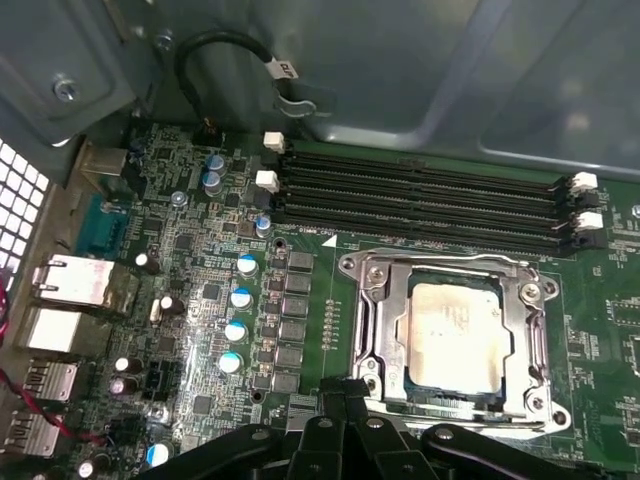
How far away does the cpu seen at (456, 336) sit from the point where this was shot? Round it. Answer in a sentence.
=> The distance between the lens and the cpu seen at (456, 336) is 7 inches.
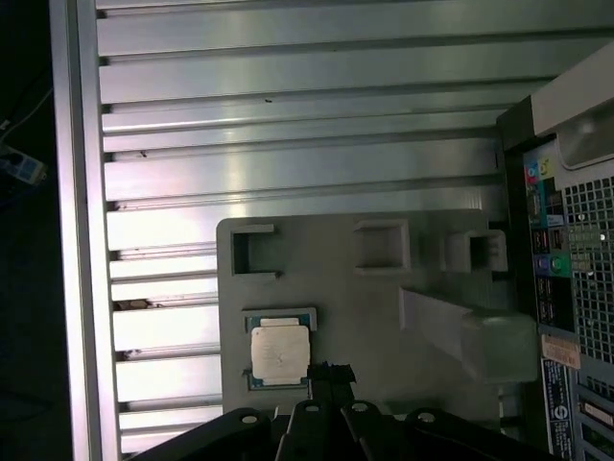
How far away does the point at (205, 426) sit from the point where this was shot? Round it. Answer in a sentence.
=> The distance between the lens and the point at (205, 426) is 4 inches.
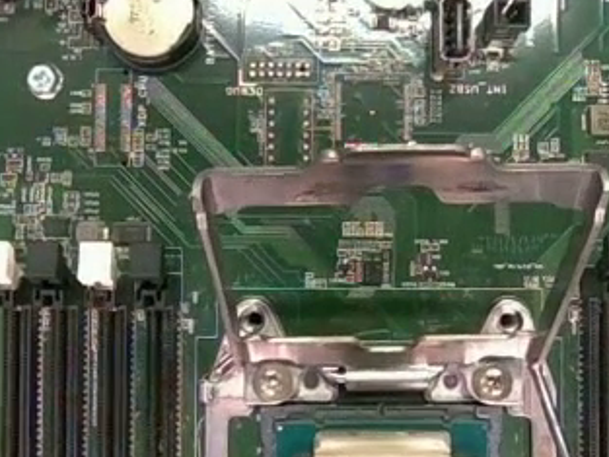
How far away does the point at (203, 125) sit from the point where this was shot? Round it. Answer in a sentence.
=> The distance between the lens and the point at (203, 125) is 7 inches.
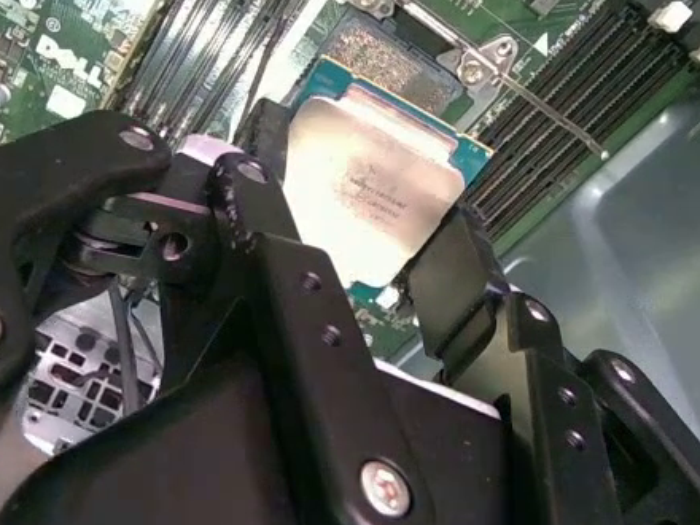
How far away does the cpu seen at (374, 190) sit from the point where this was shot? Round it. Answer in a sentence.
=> The distance between the lens and the cpu seen at (374, 190) is 6 inches.
